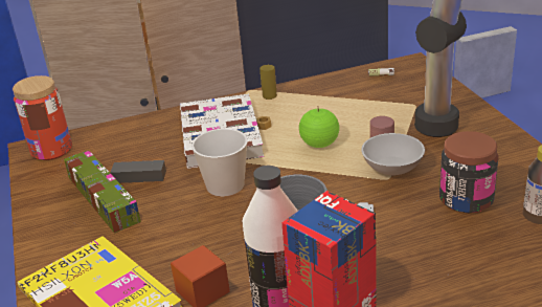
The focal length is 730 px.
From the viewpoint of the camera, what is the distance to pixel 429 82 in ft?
3.99

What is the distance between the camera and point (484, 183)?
103.0 cm

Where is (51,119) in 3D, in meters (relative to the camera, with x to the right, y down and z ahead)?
(-0.375, -0.057, 1.249)

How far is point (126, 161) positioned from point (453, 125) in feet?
1.86

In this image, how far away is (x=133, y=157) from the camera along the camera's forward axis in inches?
50.05

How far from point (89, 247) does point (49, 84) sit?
33.7cm

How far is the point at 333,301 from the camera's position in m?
0.75

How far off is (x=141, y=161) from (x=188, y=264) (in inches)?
12.94

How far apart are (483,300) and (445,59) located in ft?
1.44

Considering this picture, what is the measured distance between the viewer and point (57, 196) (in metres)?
1.19

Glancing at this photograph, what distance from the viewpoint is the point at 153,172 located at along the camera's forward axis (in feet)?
3.91

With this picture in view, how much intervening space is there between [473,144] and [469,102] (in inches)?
12.94

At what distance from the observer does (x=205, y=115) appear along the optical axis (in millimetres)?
1326

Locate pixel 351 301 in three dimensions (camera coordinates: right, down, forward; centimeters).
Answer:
(8.6, 15.8, 77.3)

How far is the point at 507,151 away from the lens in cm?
119.3

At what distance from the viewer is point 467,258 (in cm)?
97.8

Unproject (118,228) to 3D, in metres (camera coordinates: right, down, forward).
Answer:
(-0.228, 0.113, 1.090)
